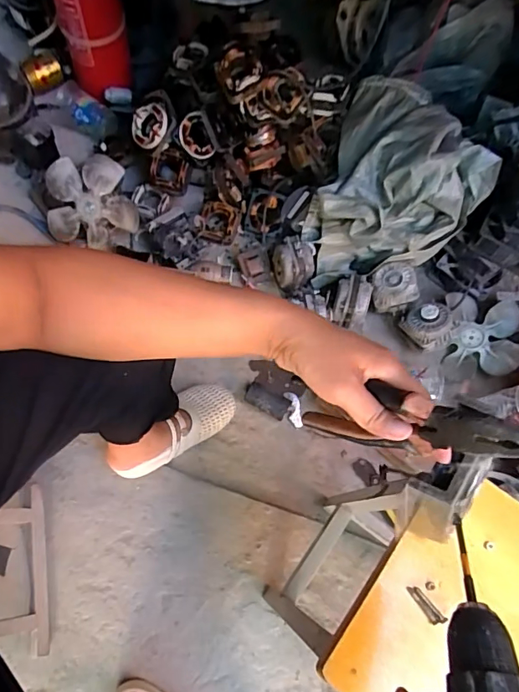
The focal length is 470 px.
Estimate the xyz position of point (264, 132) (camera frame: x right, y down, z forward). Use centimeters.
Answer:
(-0.2, -39.4, 102.3)

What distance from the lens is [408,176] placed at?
0.880m

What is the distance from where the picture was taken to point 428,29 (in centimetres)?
115.9

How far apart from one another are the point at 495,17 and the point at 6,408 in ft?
4.037

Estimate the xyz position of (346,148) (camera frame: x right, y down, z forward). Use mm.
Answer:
(148, -336, 956)

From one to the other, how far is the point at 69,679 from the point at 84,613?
10.8 centimetres

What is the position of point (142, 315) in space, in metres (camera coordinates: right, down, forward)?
(-0.093, -0.018, 0.369)

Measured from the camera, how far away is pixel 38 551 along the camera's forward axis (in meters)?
0.734

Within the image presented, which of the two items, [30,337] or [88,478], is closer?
[30,337]

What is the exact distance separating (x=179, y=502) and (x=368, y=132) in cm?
74.0

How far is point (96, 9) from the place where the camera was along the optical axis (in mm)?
1012

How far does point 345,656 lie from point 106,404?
1.020ft

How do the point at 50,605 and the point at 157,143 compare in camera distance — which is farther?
the point at 157,143

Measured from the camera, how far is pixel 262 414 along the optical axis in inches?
36.21

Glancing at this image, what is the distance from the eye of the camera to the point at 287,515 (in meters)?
0.826

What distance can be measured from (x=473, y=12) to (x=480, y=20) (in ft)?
0.071

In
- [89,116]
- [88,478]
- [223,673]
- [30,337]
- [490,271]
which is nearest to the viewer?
[30,337]

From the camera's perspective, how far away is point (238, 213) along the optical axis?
1063 millimetres

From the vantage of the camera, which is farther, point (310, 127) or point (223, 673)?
point (310, 127)

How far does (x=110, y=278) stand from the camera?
365 mm

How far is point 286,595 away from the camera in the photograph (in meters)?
0.651

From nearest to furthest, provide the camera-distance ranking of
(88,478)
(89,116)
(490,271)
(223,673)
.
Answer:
(223,673), (88,478), (490,271), (89,116)

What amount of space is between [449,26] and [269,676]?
131.5 cm
